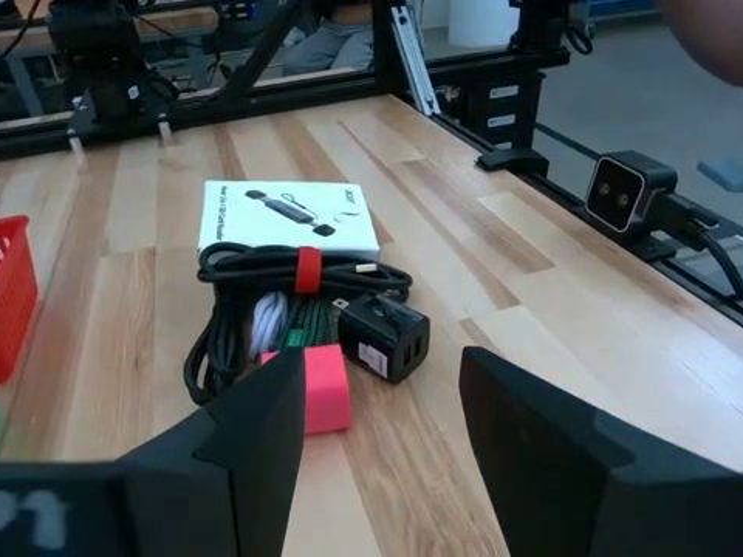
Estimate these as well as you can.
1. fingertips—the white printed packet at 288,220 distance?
9.7 in
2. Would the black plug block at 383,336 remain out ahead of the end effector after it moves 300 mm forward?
no
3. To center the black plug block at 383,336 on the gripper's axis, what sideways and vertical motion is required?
right: 0.4 in; down: 2.1 in
